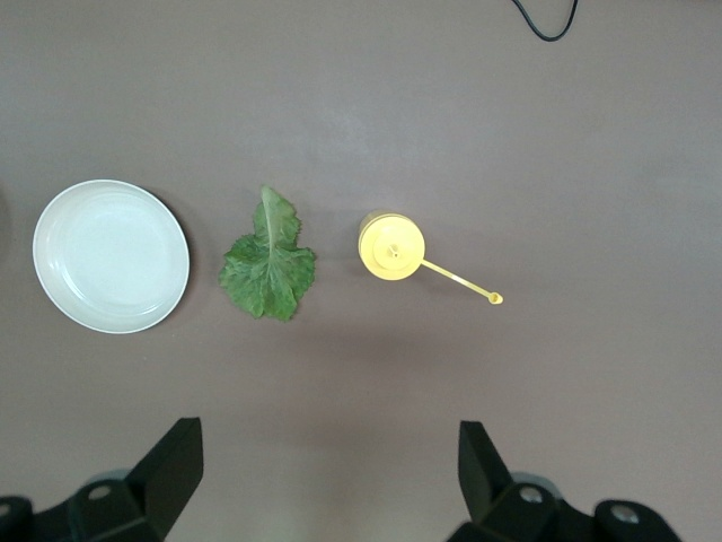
left or right for the leaf
Format: JSON
=> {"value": "left"}
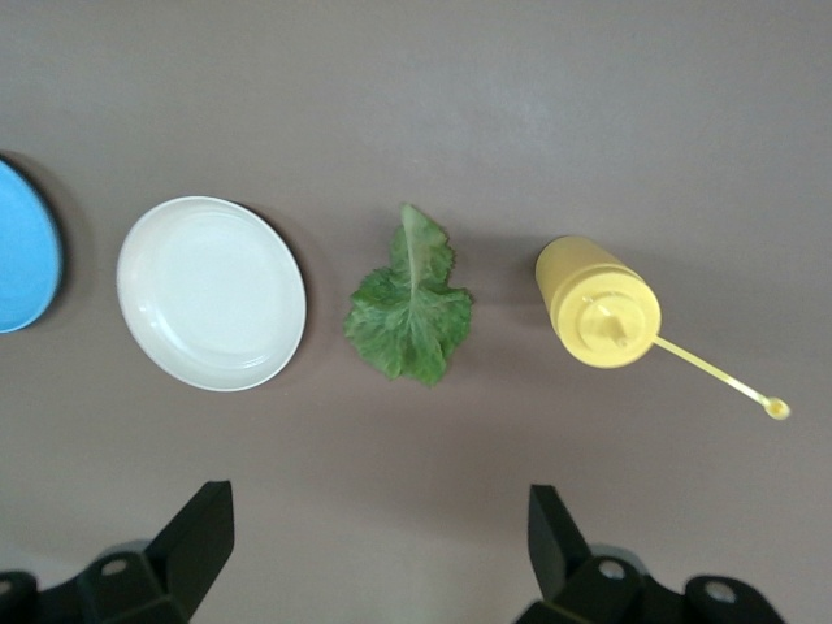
left or right for the yellow cylinder
Format: JSON
=> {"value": "right"}
